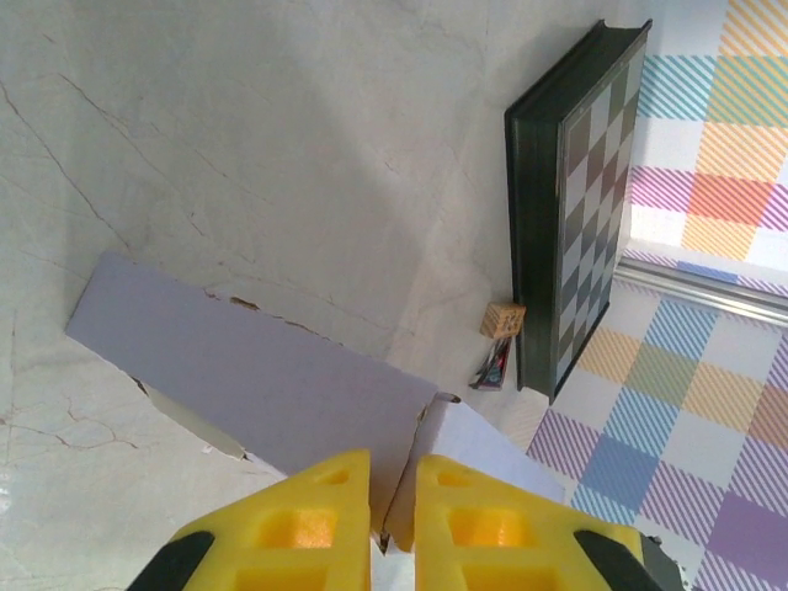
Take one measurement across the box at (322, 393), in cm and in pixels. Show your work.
Real size ≈ 3.2 cm
Opposite edges: (280, 469), (347, 350)
Size in pixels = √((347 − 280)² + (469 − 350)²) = 137 px
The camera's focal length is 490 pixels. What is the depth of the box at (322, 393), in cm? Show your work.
Depth = focal length × real size / size in pixels = 490 × 3.2 / 137 = 11.4 cm
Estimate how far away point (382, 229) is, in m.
0.276
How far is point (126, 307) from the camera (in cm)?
15.1
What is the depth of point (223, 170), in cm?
18.6
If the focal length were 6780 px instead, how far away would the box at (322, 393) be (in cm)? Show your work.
Depth = focal length × real size / size in pixels = 6780 × 3.2 / 137 = 158.4 cm
